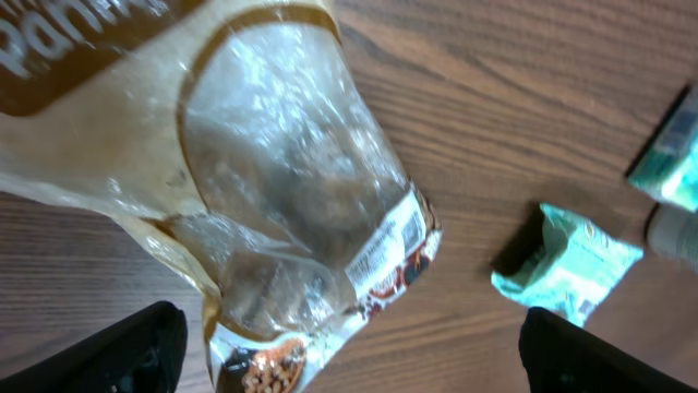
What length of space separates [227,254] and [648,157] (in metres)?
0.282

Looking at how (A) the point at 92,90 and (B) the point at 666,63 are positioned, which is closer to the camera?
(A) the point at 92,90

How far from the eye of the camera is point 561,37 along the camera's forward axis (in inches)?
7.36

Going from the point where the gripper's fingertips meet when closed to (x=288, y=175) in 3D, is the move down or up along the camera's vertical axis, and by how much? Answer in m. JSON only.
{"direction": "up", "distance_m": 0.042}

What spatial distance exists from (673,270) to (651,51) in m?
0.248

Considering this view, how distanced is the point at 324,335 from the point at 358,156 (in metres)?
0.093

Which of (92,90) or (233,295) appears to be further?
(233,295)

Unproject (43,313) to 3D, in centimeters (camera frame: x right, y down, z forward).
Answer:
(-13.6, 5.1, 15.5)

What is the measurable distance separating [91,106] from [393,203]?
112 mm

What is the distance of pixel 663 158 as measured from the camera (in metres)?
0.237

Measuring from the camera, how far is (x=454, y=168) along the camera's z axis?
0.655ft

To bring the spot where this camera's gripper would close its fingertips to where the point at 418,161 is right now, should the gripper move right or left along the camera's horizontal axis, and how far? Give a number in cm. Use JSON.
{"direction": "right", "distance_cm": 3.7}

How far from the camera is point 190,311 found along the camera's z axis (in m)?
0.180

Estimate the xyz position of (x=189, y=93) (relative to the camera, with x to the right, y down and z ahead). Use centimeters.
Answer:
(-5.2, -3.4, 11.5)

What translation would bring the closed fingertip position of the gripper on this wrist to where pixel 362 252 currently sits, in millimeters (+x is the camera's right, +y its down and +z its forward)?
(6, -9, 61)

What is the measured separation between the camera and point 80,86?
97 millimetres

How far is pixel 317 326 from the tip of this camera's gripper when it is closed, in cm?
7.6

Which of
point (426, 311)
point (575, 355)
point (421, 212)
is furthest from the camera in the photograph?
point (426, 311)

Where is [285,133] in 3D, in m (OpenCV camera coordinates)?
(-0.025, -0.024, 0.135)

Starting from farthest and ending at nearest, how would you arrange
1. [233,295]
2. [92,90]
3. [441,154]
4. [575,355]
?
[441,154]
[233,295]
[92,90]
[575,355]

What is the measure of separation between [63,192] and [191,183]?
0.036m

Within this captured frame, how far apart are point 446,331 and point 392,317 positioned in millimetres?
55

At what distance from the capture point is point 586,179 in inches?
9.55

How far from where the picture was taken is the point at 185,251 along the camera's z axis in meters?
0.150

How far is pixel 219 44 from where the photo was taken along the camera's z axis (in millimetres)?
115

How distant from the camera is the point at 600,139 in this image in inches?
9.07
